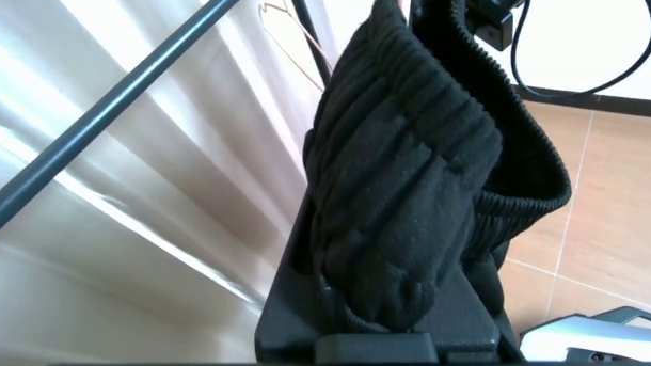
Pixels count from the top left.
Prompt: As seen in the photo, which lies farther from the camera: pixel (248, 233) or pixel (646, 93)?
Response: Pixel (646, 93)

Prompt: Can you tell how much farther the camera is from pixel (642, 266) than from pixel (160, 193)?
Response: 363 millimeters

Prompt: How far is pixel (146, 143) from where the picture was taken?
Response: 719 millimeters

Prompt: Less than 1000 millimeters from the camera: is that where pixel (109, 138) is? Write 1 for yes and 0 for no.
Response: 1

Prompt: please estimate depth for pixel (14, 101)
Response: 501 millimeters

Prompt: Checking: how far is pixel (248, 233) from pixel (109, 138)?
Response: 504 millimeters

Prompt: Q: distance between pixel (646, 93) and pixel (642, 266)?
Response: 729 millimeters

